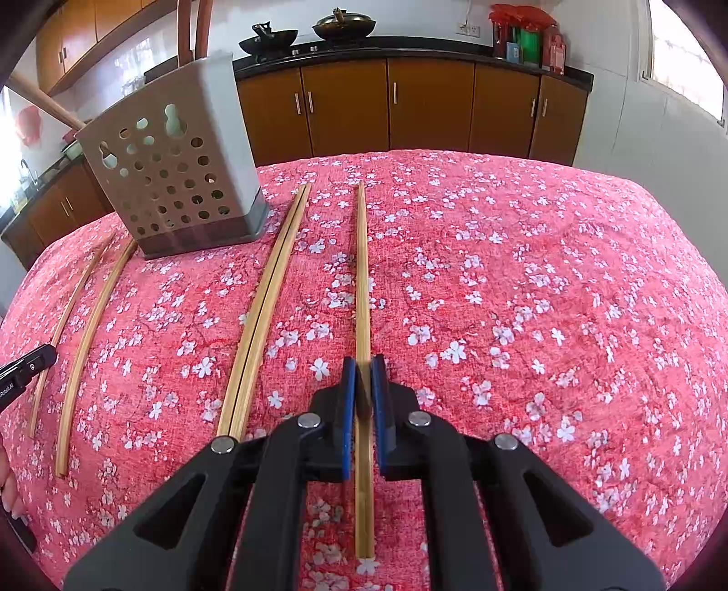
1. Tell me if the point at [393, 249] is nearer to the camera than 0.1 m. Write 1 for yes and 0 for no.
0
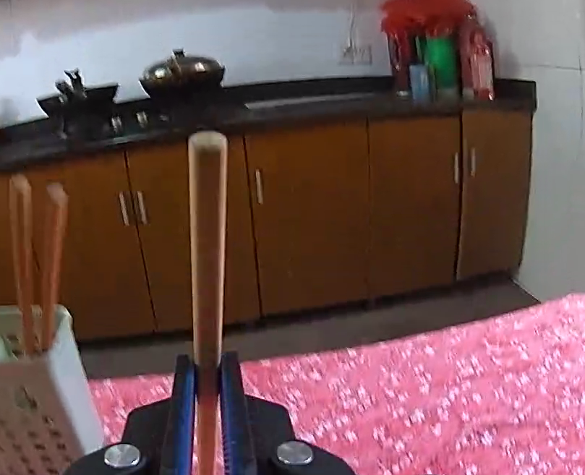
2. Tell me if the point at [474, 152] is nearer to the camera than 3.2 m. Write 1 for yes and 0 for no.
1
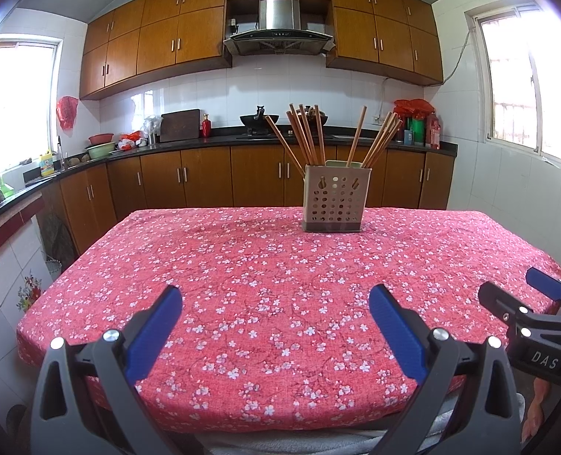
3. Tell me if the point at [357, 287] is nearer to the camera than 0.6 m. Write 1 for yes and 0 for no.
1
